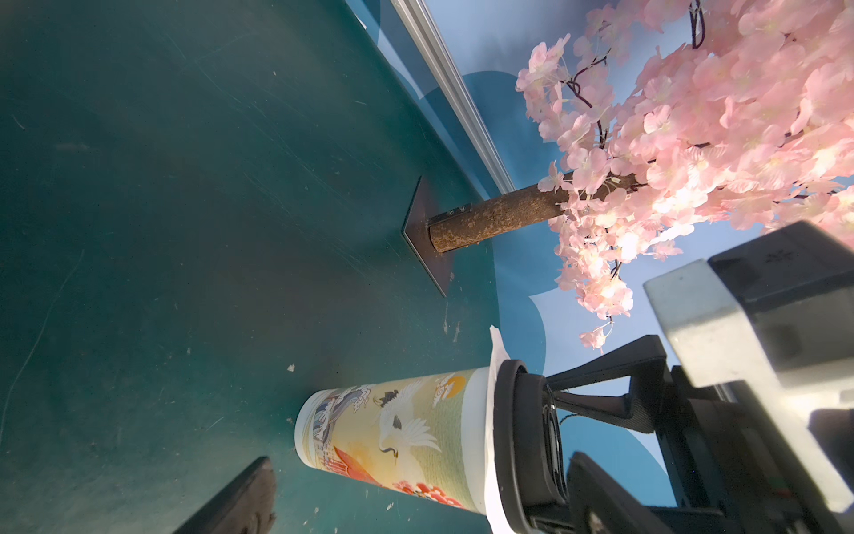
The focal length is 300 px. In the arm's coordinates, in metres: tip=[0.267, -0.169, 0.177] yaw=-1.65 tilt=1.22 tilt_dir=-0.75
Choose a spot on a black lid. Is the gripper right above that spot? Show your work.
Black lid: at (509, 439)
Going straight down, the gripper lands at: (178, 427)
Error right in the picture ≈ 0.069 m
Error up in the picture ≈ -0.004 m
Picture right, in the arm's axes = (cos(yaw), sin(yaw)) = (cos(-1.65), sin(-1.65)) = (-0.079, -0.997)
Picture up, in the arm's axes = (-sin(yaw), cos(yaw)) = (0.997, -0.079)
Move = error right · picture right + error up · picture up = 0.069 · (-0.079, -0.997) + (-0.004) · (0.997, -0.079) = (-0.009, -0.068) m
Target = tip + move = (0.267, -0.169) + (-0.009, -0.068) = (0.258, -0.237) m
Length of the move = √((-0.009)² + (-0.068)²) = 0.069 m
Lined up (within 0.02 m)? 0.069 ≥ 0.02, so no
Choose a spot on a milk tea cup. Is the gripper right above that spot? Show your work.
Milk tea cup: at (392, 430)
Going straight down, the gripper lands at: (178, 427)
Error right in the picture ≈ 0.072 m
Error up in the picture ≈ -0.003 m
Picture right, in the arm's axes = (cos(yaw), sin(yaw)) = (cos(-1.65), sin(-1.65)) = (-0.079, -0.997)
Picture up, in the arm's axes = (-sin(yaw), cos(yaw)) = (0.997, -0.079)
Move = error right · picture right + error up · picture up = 0.072 · (-0.079, -0.997) + (-0.003) · (0.997, -0.079) = (-0.009, -0.072) m
Target = tip + move = (0.267, -0.169) + (-0.009, -0.072) = (0.258, -0.241) m
Length of the move = √((-0.009)² + (-0.072)²) = 0.073 m
Lined up (within 0.02 m)? 0.073 ≥ 0.02, so no
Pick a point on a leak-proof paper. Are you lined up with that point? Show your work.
Leak-proof paper: at (497, 351)
Going straight down, the gripper lands at: (178, 427)
Error right in the picture ≈ 0.090 m
Error up in the picture ≈ 0.039 m
Picture right, in the arm's axes = (cos(yaw), sin(yaw)) = (cos(-1.65), sin(-1.65)) = (-0.079, -0.997)
Picture up, in the arm's axes = (-sin(yaw), cos(yaw)) = (0.997, -0.079)
Move = error right · picture right + error up · picture up = 0.090 · (-0.079, -0.997) + 0.039 · (0.997, -0.079) = (0.032, -0.093) m
Target = tip + move = (0.267, -0.169) + (0.032, -0.093) = (0.299, -0.262) m
Length of the move = √(0.032² + (-0.093)²) = 0.098 m
Lined up (within 0.02 m)? 0.098 ≥ 0.02, so no
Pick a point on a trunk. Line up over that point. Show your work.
Trunk: at (499, 217)
Going straight down, the gripper lands at: (178, 427)
Error right in the picture ≈ 0.283 m
Error up in the picture ≈ 0.242 m
Picture right, in the arm's axes = (cos(yaw), sin(yaw)) = (cos(-1.65), sin(-1.65)) = (-0.079, -0.997)
Picture up, in the arm's axes = (-sin(yaw), cos(yaw)) = (0.997, -0.079)
Move = error right · picture right + error up · picture up = 0.283 · (-0.079, -0.997) + 0.242 · (0.997, -0.079) = (0.219, -0.301) m
Target = tip + move = (0.267, -0.169) + (0.219, -0.301) = (0.486, -0.470) m
Length of the move = √(0.219² + (-0.301)²) = 0.372 m
Lined up already (within 0.02 m)? 0.372 ≥ 0.02, so no
